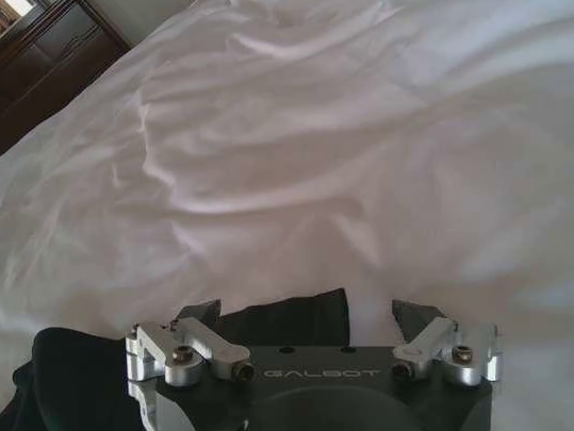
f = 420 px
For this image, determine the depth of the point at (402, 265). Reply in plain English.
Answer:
Around 21.5cm.
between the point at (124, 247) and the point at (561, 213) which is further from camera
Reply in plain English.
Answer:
Probably the point at (124, 247).
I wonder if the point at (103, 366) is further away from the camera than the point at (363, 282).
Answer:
Yes.
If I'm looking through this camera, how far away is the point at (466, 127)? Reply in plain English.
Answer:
Maybe 24.7cm.
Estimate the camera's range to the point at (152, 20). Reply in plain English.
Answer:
About 299.6cm from the camera.
